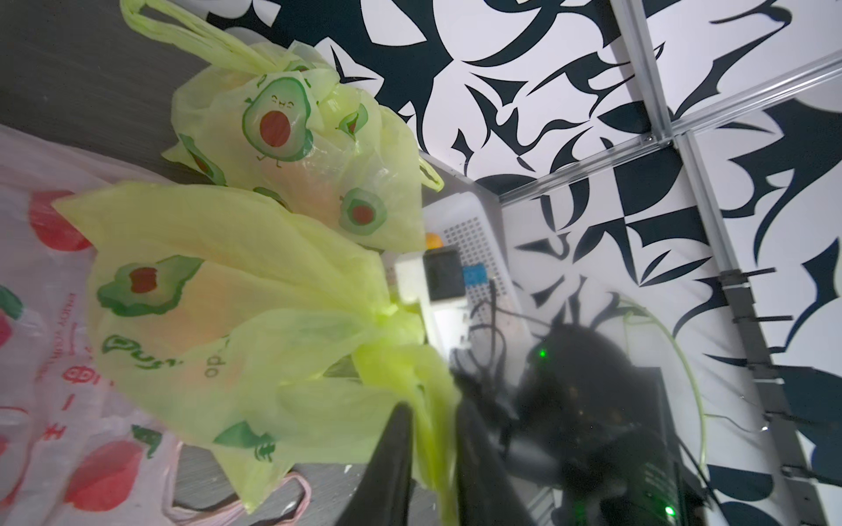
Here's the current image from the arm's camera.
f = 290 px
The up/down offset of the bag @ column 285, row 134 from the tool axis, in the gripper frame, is 61 mm up.
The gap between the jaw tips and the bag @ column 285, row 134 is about 232 mm.
